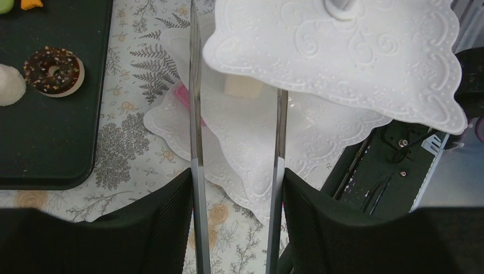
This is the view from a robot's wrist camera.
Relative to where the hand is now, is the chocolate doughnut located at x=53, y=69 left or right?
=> Left for the chocolate doughnut located at x=53, y=69.
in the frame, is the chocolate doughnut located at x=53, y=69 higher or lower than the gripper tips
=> In the frame, the chocolate doughnut located at x=53, y=69 appears higher than the gripper tips.
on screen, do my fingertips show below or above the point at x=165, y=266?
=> The fingertips appear above the point at x=165, y=266 in the picture.
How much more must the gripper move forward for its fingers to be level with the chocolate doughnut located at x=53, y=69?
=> That'd be 0.214 meters.
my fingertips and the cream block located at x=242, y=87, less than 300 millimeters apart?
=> Yes.
